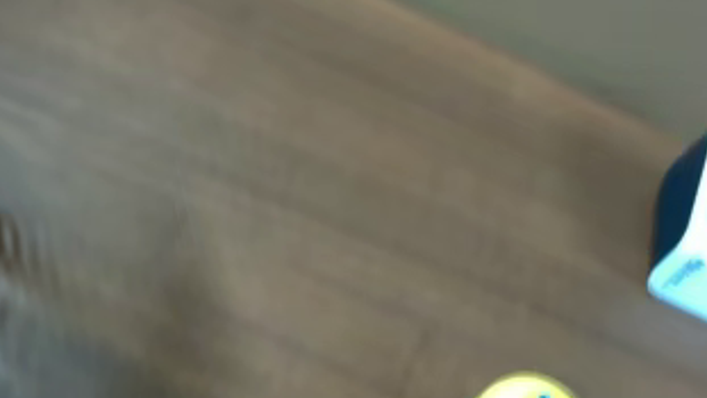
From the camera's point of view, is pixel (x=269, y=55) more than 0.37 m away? Yes.
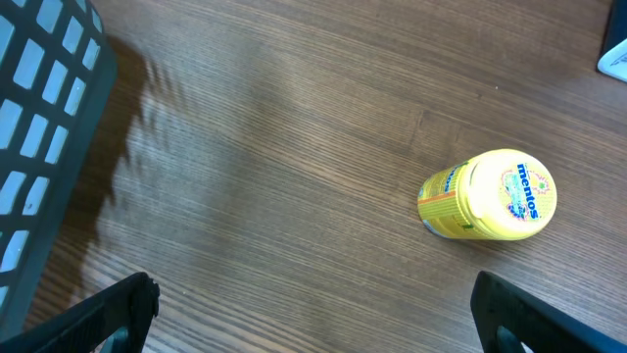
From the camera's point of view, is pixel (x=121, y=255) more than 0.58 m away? No.
